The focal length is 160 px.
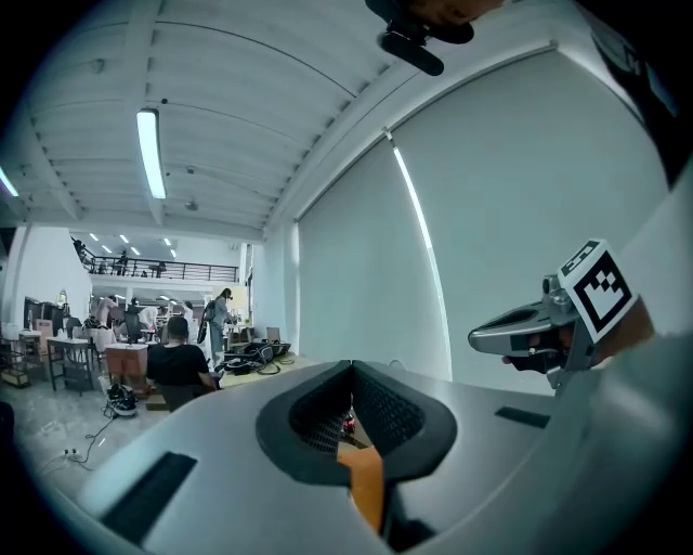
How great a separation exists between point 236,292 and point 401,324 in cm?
425.3

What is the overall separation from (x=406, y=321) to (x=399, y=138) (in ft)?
4.520

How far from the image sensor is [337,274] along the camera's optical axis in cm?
150.1

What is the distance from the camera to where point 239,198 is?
6.388 feet

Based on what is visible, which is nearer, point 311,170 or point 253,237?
point 311,170

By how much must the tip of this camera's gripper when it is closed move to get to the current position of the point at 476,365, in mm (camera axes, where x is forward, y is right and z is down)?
(548, 651, 396)

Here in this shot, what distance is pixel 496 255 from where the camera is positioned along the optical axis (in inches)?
24.80

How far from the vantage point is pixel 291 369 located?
3.525ft

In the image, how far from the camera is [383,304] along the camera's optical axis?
3.698 ft

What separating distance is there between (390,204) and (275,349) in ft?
5.125

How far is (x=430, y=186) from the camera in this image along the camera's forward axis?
34.50 inches

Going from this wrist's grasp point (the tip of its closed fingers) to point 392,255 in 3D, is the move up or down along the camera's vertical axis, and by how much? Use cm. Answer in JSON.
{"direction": "up", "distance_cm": 21.4}

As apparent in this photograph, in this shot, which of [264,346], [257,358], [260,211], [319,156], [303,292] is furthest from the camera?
[260,211]

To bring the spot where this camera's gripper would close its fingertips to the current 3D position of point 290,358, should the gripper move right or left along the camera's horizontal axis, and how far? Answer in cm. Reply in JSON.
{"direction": "left", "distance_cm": 54.3}

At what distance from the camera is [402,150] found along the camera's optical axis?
1.011m

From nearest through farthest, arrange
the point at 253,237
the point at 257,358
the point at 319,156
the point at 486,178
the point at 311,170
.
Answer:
the point at 486,178 < the point at 257,358 < the point at 319,156 < the point at 311,170 < the point at 253,237

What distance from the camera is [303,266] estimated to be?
199.2cm

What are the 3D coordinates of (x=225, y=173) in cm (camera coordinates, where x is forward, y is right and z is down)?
(147.7, -146.7, -125.0)

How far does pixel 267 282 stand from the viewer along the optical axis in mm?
2507

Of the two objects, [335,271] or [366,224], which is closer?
[366,224]

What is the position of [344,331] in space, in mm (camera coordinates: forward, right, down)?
(1406, -37, 463)

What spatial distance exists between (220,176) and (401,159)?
201.4cm

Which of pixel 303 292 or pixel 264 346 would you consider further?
pixel 303 292

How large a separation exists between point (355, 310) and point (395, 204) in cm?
86.6

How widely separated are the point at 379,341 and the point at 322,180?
1.687 meters

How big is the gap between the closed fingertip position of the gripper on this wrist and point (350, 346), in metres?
1.349

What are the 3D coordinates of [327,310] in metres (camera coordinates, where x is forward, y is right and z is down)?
(1.596, -0.213, 0.315)
